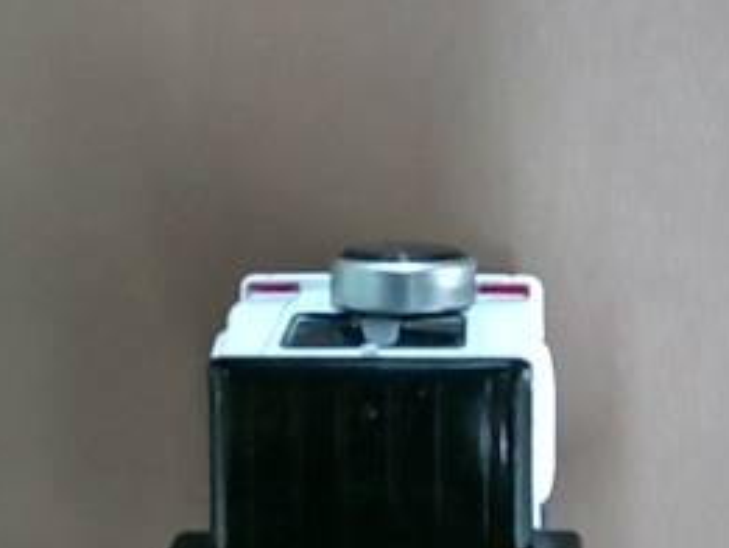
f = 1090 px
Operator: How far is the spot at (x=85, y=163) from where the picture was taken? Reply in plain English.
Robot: From where the picture was taken, the spot at (x=85, y=163) is about 7.4 in away.
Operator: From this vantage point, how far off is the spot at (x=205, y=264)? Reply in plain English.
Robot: The distance between the lens and the spot at (x=205, y=264) is 7.4 in.
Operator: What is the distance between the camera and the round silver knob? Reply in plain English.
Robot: The estimated depth of the round silver knob from the camera is 5.9 in.
